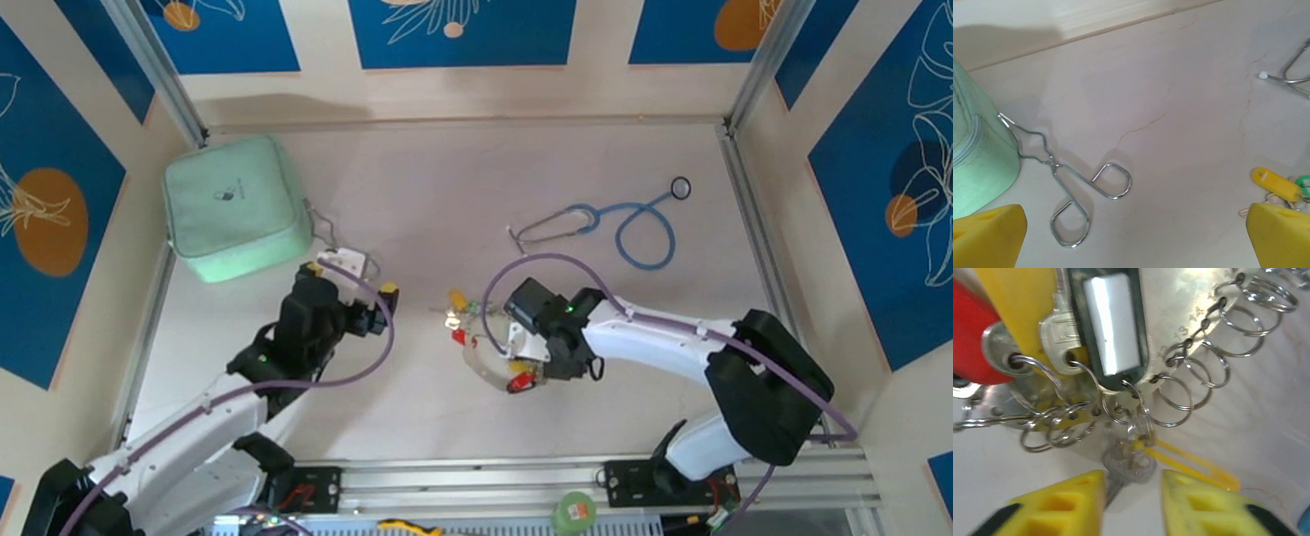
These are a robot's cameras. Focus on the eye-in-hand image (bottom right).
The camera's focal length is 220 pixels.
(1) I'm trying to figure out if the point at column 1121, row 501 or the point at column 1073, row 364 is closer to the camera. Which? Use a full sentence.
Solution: Of the two, the point at column 1121, row 501 and the point at column 1073, row 364, the one nearest the camera is the point at column 1073, row 364.
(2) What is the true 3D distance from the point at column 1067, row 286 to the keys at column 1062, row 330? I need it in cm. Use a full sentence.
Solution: Measured point to point, the point at column 1067, row 286 and the keys at column 1062, row 330 are 1.2cm apart.
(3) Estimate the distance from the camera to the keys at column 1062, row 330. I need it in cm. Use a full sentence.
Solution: In this image, the depth of the keys at column 1062, row 330 is roughly 6.7cm.
